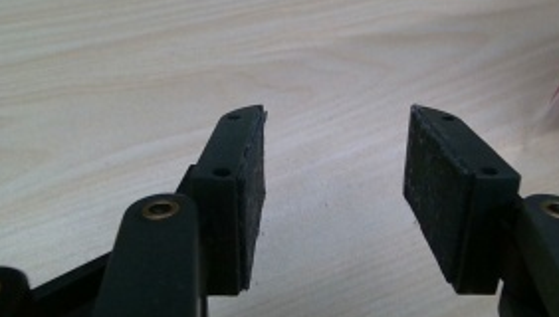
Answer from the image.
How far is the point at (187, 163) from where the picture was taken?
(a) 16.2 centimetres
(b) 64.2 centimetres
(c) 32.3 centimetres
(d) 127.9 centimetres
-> a
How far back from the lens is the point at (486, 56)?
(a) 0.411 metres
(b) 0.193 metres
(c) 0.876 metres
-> b
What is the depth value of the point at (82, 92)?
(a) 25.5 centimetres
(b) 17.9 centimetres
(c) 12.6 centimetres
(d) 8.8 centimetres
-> b
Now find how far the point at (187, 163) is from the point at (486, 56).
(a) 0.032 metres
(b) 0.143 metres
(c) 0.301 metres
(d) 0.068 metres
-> b
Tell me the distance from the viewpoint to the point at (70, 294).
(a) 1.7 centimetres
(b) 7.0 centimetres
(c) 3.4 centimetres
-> b
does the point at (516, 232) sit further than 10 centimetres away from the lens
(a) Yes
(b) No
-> b
